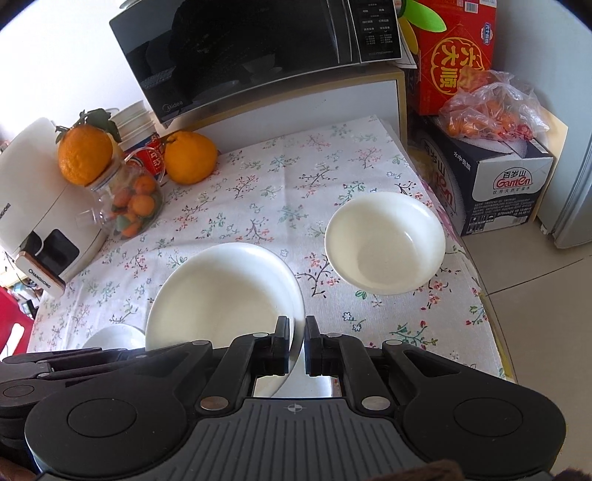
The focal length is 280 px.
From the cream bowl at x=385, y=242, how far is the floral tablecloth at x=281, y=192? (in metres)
0.172m
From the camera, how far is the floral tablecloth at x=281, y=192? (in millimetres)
383mm
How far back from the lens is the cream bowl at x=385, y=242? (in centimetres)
27.7cm
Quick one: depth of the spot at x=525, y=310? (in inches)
18.2in
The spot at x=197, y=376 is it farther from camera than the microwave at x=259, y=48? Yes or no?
no
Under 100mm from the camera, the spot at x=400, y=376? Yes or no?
yes
